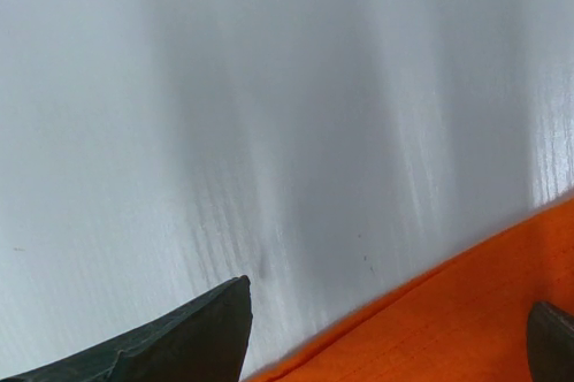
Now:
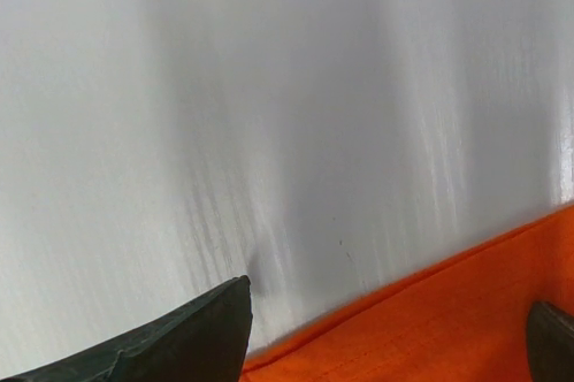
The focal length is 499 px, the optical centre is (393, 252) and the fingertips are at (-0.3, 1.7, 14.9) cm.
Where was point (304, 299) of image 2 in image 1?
[312, 308]
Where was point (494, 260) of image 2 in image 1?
[487, 261]
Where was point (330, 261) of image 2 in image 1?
[335, 267]
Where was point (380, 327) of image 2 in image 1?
[383, 334]
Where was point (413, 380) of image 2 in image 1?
out of view
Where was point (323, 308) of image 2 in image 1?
[330, 319]
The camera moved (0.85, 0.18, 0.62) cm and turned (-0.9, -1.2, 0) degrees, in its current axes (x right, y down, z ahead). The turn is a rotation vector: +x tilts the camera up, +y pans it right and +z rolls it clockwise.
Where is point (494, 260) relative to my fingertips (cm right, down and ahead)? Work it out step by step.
In image 1: (487, 261)
Lens distortion: small
Without the rotation = (487, 261) rotated by (0.9, 1.2, 0) degrees = (498, 253)
Disparity in y = 253 − 260 = -7 px, too small to triangulate
Estimated depth ≈ 14.6 cm
Right of the camera = (x − centre x) × depth / focal length = (494 − 393) × 14.6 / 499 = 3.0 cm
Down from the camera = (y − centre y) × depth / focal length = (260 − 252) × 14.6 / 499 = 0.2 cm
From the fingertips = (right, down, depth) − fingertips = (3.0, 0.2, 14.6) − (-0.3, 1.7, 14.9) = (3.3, -1.5, -0.3) cm
Between the fingers? maybe
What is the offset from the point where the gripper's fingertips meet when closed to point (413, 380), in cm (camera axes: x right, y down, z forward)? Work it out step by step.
In image 1: out of view, so can't triangulate
Estimated depth ≈ 16.2 cm
Right of the camera = (x − centre x) × depth / focal length = (413 − 393) × 16.2 / 499 = 0.6 cm
Down from the camera = (y − centre y) × depth / focal length = (380 − 252) × 16.2 / 499 = 4.2 cm
From the fingertips = (right, down, depth) − fingertips = (0.6, 4.2, 16.2) − (-0.3, 1.7, 14.9) = (0.9, 2.5, 1.3) cm
Between the fingers? no
